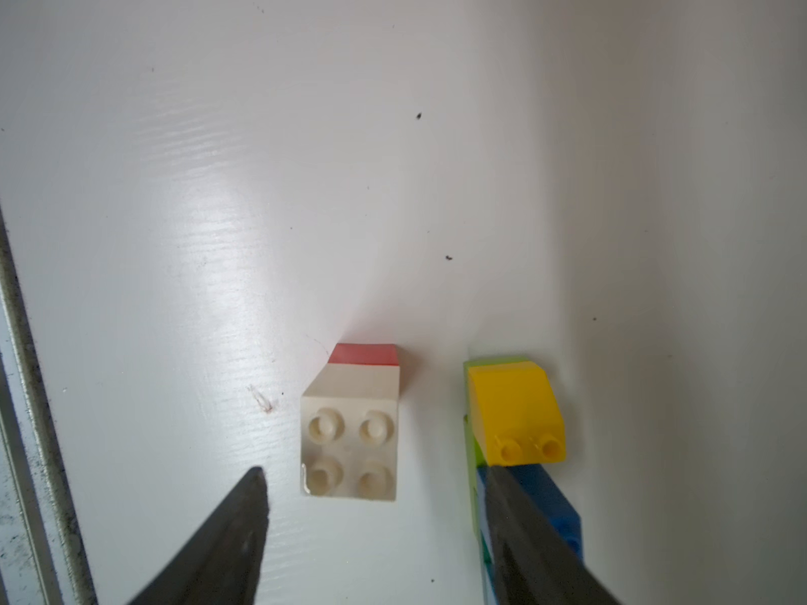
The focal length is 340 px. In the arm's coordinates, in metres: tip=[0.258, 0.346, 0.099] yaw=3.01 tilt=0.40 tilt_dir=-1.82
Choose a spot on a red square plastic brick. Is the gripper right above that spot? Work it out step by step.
Red square plastic brick: at (350, 354)
Spot straight below the gripper: (382, 469)
Offset right in the picture ≈ -0.011 m
Offset up in the picture ≈ 0.023 m
Picture right, in the arm's axes = (cos(yaw), sin(yaw)) = (cos(3.01), sin(3.01)) = (-0.991, 0.131)
Picture up, in the arm's axes = (-sin(yaw), cos(yaw)) = (-0.131, -0.991)
Move = offset right × picture right + offset up × picture up = -0.011 × (-0.991, 0.131) + 0.023 × (-0.131, -0.991) = (0.008, -0.024) m
Goal = tip + move = (0.258, 0.346) + (0.008, -0.024) = (0.266, 0.322) m
Length of the move = √(0.008² + (-0.024)²) = 0.025 m
Lined up (within 0.02 m)? 0.025 ≥ 0.02, so no
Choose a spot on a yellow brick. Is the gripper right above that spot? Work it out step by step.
Yellow brick: at (515, 414)
Spot straight below the gripper: (382, 469)
Offset right in the picture ≈ 0.057 m
Offset up in the picture ≈ 0.005 m
Picture right, in the arm's axes = (cos(yaw), sin(yaw)) = (cos(3.01), sin(3.01)) = (-0.991, 0.131)
Picture up, in the arm's axes = (-sin(yaw), cos(yaw)) = (-0.131, -0.991)
Move = offset right × picture right + offset up × picture up = 0.057 × (-0.991, 0.131) + 0.005 × (-0.131, -0.991) = (-0.057, 0.003) m
Goal = tip + move = (0.258, 0.346) + (-0.057, 0.003) = (0.201, 0.349) m
Length of the move = √((-0.057)² + 0.003²) = 0.057 m
Lined up (within 0.02 m)? 0.057 ≥ 0.02, so no
